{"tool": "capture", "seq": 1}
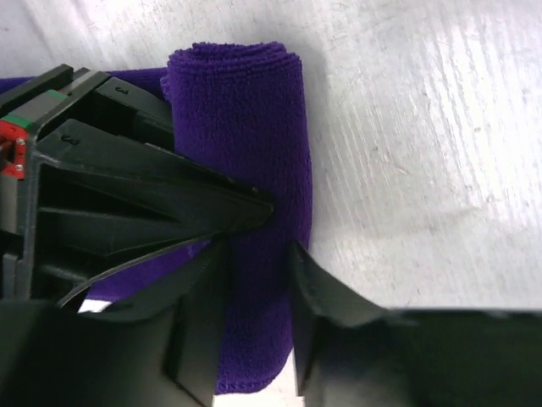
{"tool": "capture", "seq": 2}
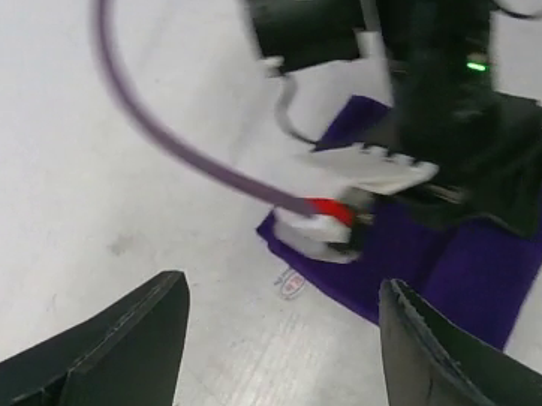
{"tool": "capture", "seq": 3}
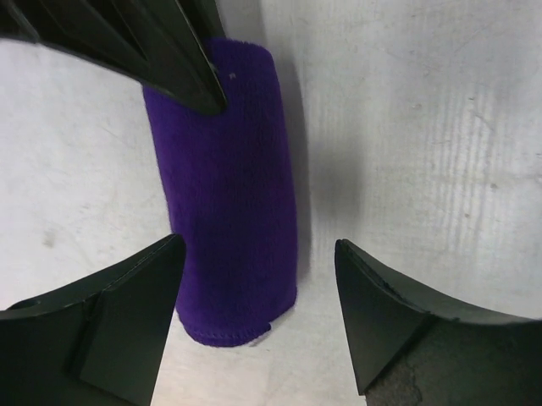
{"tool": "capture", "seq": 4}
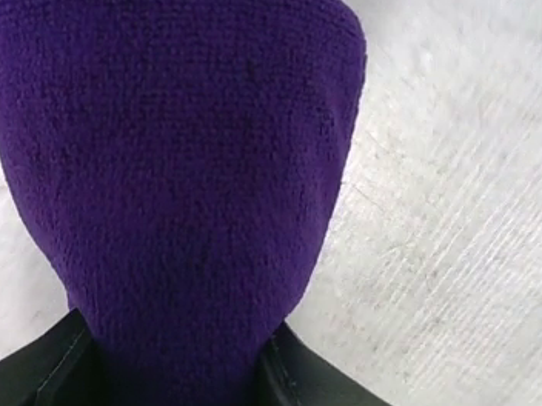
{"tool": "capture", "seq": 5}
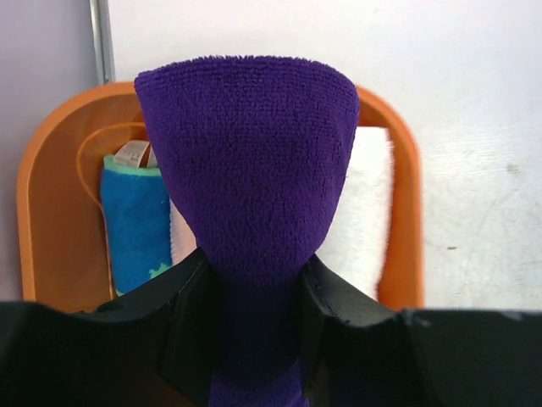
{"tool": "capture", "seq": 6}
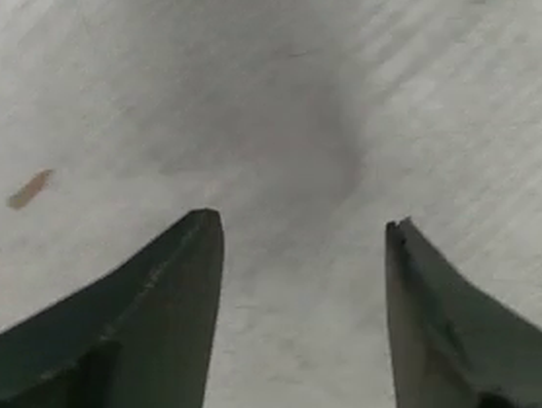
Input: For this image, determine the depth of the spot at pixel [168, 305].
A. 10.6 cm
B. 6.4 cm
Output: A
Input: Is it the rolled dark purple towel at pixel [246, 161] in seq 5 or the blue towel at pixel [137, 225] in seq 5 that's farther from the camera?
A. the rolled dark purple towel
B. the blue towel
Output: B
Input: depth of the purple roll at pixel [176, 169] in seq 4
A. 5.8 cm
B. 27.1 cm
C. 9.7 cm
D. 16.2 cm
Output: C
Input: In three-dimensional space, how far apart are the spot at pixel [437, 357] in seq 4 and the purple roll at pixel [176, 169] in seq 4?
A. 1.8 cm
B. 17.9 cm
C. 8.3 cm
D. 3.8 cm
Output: B
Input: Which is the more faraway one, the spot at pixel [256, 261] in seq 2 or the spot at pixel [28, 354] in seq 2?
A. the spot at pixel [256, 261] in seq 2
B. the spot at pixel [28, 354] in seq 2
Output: A
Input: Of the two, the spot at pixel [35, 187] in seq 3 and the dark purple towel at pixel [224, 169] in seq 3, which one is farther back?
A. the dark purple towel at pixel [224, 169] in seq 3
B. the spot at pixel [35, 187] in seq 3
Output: B
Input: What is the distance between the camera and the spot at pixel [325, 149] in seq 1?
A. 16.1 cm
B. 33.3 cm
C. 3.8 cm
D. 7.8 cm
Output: A
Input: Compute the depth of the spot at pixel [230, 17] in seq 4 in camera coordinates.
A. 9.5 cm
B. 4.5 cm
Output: A
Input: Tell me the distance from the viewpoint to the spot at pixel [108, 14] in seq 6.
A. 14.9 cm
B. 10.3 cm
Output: A
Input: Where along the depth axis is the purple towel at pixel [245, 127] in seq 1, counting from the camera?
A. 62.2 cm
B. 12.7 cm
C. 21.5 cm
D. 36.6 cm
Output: B
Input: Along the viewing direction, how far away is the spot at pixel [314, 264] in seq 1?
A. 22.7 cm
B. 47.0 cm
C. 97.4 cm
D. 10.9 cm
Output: D
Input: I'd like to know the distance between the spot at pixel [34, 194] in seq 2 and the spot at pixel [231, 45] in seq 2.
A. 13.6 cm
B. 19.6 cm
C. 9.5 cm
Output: B
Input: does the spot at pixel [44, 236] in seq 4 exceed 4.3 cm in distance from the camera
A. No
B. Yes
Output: B
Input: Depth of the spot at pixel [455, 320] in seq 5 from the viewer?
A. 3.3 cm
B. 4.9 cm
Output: A
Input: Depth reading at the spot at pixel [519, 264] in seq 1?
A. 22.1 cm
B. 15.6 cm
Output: B
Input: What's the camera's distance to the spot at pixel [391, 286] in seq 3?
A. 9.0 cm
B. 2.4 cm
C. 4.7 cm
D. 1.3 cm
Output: A
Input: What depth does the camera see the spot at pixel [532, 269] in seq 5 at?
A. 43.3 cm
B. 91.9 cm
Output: A
